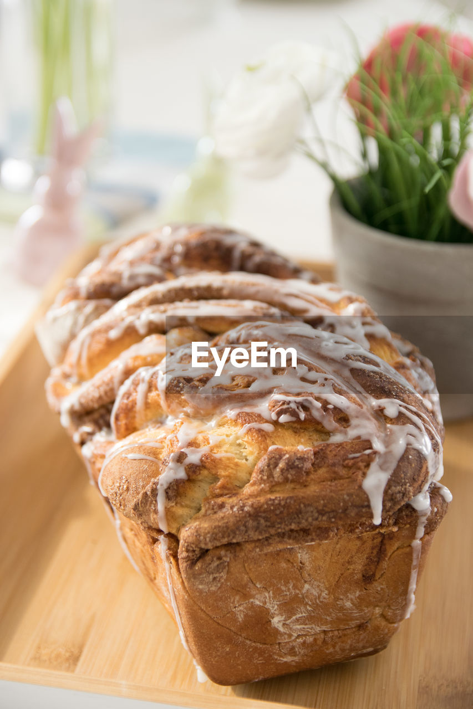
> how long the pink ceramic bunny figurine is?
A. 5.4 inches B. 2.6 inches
A.
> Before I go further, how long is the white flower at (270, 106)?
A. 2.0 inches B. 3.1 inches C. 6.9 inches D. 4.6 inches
B.
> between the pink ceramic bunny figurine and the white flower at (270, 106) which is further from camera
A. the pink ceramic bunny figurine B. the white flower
A.
